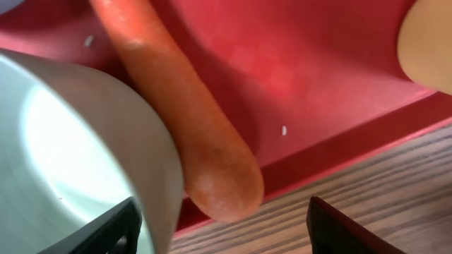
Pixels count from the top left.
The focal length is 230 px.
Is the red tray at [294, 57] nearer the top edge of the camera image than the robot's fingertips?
Yes.
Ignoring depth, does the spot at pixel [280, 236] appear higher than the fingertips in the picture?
No.
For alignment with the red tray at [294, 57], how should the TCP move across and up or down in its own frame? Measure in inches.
Right by 1.5 inches, up by 2.0 inches.
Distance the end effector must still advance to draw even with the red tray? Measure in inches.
2.4 inches.
